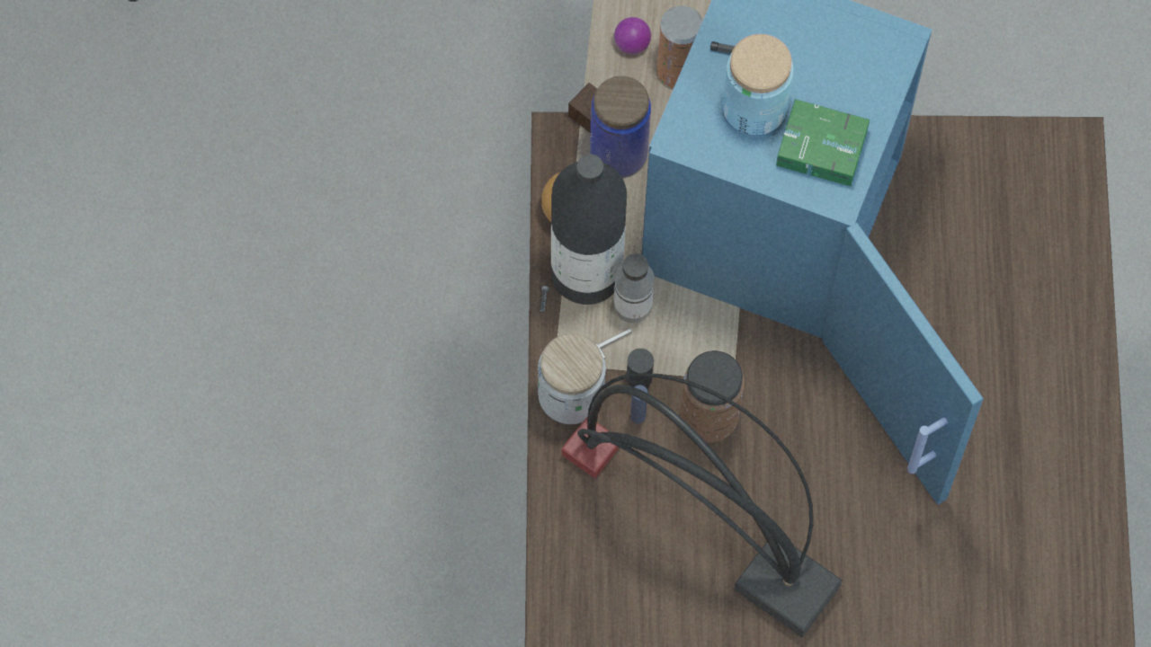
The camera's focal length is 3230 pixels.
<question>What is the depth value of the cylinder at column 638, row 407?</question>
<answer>3.83 m</answer>
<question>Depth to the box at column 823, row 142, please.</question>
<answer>3.61 m</answer>
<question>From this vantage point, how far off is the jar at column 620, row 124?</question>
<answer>3.87 m</answer>
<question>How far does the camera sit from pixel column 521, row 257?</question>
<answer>4.97 m</answer>
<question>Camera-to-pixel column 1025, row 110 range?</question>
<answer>5.07 m</answer>
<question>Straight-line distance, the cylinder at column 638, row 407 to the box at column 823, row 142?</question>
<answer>0.43 m</answer>
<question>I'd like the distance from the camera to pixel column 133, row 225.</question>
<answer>4.98 m</answer>
